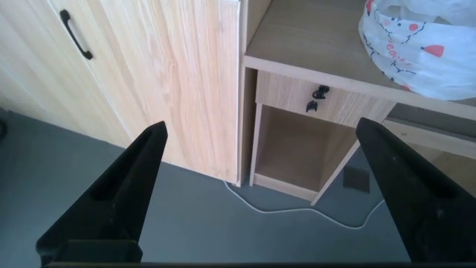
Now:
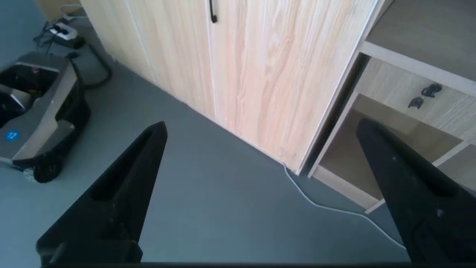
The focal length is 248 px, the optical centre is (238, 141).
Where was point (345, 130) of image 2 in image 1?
[274, 130]
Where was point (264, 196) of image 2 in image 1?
[210, 219]
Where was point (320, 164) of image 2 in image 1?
[256, 172]
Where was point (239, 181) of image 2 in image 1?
[181, 210]
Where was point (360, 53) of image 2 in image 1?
[247, 68]
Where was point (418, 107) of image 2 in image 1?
[315, 109]
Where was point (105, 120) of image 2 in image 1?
[10, 185]
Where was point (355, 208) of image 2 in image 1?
[301, 204]
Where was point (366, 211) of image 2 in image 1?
[311, 204]
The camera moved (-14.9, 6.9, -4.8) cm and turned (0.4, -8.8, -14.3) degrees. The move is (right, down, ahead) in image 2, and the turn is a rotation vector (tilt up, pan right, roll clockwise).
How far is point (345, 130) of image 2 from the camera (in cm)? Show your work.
Same point in image 1: (274, 130)
Lens distortion: small
Corrected for the turn = (274, 130) rotated by (-0.4, 8.8, 14.3) degrees = (315, 146)
Shift in x = 315 − 345 = -30 px
Pixels from centre = 315 − 238 = 77 px
Depth = (focal length × move right − pixels from centre × move ahead) / shift = (248 × (-14.9) − 77 × (-4.8)) / (-30) = (-3695.2 − (-369.6)) / (-30) = -3325.6 / (-30) = 110.9 cm
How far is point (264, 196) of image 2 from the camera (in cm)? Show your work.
Same point in image 1: (210, 219)
Lens distortion: small
Corrected for the turn = (210, 219) rotated by (-0.4, 8.8, 14.3) degrees = (229, 215)
Shift in x = 229 − 264 = -35 px
Pixels from centre = 229 − 238 = -9 px
Depth = (focal length × move right − pixels from centre × move ahead) / shift = (248 × (-14.9) − (-9) × (-4.8)) / (-35) = (-3695.2 − 43.2) / (-35) = -3738.4 / (-35) = 106.8 cm
